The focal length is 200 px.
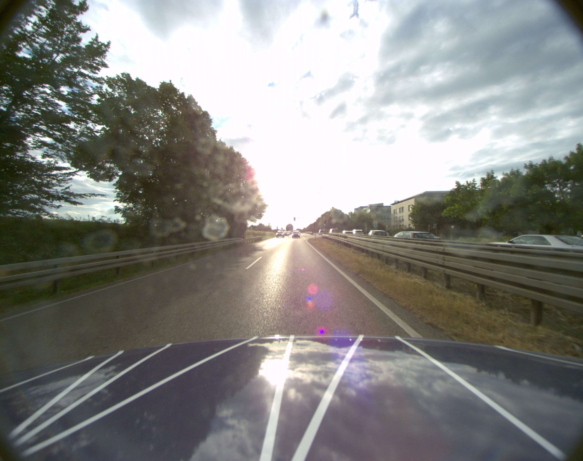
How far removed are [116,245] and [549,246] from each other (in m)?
22.0

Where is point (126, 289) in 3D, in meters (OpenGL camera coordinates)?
(-5.22, -1.76, -6.42)

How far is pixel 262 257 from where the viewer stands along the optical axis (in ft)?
43.5

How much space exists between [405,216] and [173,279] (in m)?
85.8

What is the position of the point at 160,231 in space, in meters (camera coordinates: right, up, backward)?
(-10.31, 0.08, -15.93)

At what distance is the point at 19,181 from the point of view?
8.04 metres

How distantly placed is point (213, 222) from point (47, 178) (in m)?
16.9

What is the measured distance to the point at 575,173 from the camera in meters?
19.1

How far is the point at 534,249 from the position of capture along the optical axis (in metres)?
9.27

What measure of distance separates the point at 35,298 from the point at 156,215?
912cm

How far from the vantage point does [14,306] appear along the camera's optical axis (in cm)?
519

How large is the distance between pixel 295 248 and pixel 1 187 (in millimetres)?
15879

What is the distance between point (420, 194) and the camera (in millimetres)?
74772

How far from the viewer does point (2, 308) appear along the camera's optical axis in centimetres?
534

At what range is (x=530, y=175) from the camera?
22.1 metres

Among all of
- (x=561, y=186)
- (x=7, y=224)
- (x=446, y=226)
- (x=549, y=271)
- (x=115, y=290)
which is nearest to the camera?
(x=549, y=271)

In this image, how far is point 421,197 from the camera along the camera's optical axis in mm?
78080

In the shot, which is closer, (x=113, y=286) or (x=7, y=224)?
(x=113, y=286)

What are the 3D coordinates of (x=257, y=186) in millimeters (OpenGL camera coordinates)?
(-5002, 6688, -29428)

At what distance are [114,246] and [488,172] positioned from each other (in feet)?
157

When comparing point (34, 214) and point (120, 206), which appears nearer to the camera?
point (34, 214)

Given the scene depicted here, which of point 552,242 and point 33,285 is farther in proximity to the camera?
point 552,242

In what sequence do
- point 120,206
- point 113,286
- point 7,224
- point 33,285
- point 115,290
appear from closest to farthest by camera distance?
point 33,285 → point 115,290 → point 113,286 → point 7,224 → point 120,206
